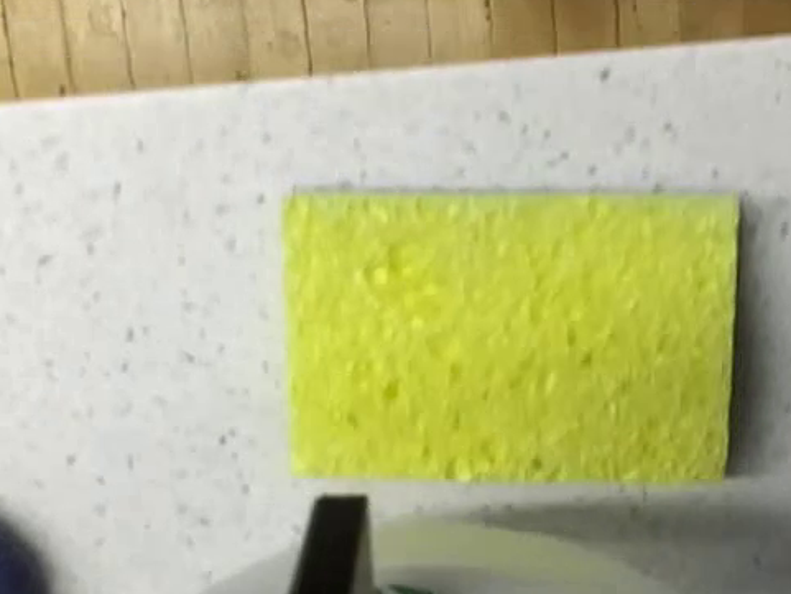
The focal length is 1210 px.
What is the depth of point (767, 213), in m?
0.304
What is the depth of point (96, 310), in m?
0.321
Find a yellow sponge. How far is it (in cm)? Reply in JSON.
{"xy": [513, 320], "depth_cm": 30.4}
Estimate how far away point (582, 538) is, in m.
0.328
